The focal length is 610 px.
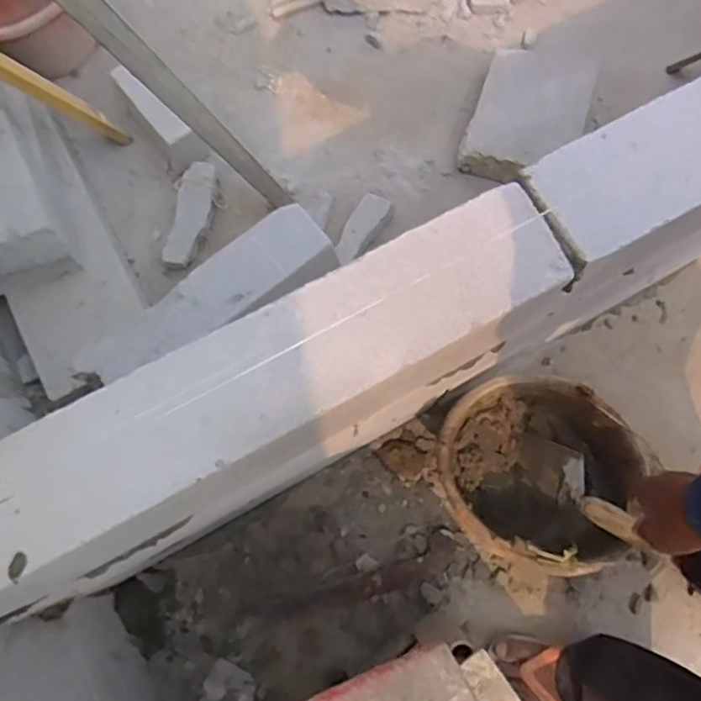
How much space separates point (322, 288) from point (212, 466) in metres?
0.16

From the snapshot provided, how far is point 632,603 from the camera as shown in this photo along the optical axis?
3.309 ft

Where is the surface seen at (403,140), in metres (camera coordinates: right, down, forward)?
(0.109, -0.427, 1.234)

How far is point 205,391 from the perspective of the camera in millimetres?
455

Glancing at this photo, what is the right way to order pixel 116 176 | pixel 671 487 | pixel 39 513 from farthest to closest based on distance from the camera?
pixel 116 176, pixel 671 487, pixel 39 513

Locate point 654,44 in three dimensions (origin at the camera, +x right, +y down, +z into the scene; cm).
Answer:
(64.6, -65.1, 128.9)

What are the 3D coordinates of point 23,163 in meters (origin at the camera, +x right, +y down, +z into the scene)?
(-0.521, -0.298, 0.968)

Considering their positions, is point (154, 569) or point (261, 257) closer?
point (261, 257)

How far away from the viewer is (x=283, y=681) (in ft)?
3.17

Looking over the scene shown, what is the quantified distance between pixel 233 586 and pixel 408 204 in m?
0.77

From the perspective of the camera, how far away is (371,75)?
127.6 centimetres

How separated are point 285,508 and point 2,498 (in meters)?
0.64

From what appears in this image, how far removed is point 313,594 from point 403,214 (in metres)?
0.71

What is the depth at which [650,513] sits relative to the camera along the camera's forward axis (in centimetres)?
60.2

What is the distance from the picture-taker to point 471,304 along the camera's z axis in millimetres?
482

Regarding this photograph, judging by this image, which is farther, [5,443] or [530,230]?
[530,230]

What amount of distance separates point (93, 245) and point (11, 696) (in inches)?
27.52

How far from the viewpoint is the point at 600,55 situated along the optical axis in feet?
4.19

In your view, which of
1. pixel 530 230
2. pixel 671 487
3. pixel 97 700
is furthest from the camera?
pixel 97 700

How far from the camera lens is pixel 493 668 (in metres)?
0.73

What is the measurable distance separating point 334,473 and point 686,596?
0.62 meters

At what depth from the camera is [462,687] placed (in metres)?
0.70

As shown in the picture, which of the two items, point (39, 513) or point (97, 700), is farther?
point (97, 700)
